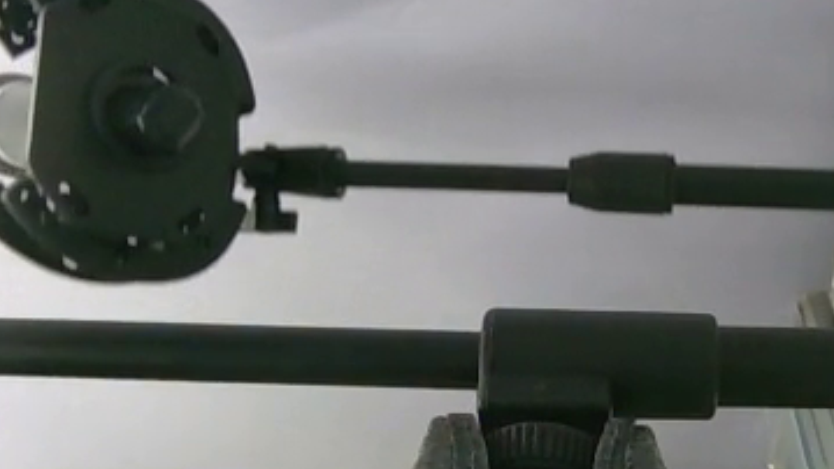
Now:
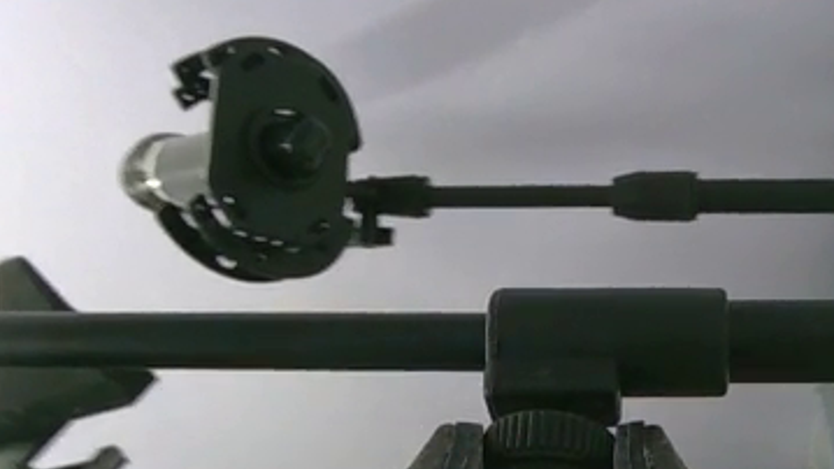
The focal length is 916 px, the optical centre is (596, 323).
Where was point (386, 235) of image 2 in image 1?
[289, 220]
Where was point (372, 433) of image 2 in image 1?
[286, 414]
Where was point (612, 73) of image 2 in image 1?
[569, 16]
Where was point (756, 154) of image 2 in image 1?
[733, 118]
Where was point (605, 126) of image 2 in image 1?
[559, 79]
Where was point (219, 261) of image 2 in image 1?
[63, 261]
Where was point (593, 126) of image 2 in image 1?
[545, 78]
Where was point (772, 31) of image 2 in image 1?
out of view
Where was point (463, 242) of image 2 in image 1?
[390, 206]
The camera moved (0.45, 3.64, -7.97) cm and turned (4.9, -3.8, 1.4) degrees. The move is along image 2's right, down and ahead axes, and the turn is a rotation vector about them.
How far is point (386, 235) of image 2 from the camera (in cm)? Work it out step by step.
In image 1: (289, 220)
Lens distortion: small
Corrected for the turn = (289, 220) rotated by (-4.9, 3.8, -1.4) degrees = (355, 307)
Parallax in y = 307 - 235 = 72 px
Pixels from centre = 307 - 323 = -16 px
Depth = (focal length × move down - pixels from centre × move ahead) / parallax = (916 × 3.64 - (-16) × (-7.97)) / 72 = (3334.24 - 127.52) / 72 = 3206.72 / 72 = 44.5 cm
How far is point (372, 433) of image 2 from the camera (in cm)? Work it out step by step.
In image 1: (286, 414)
Lens distortion: small
Corrected for the turn = (286, 414) rotated by (-4.9, 3.8, -1.4) degrees = (352, 498)
Parallax in y = 498 - 433 = 65 px
Pixels from centre = 498 - 323 = 175 px
Depth = (focal length × move down - pixels from centre × move ahead) / parallax = (916 × 3.64 - 175 × (-7.97)) / 65 = (3334.24 - (-1394.75)) / 65 = 4728.99 / 65 = 72.8 cm
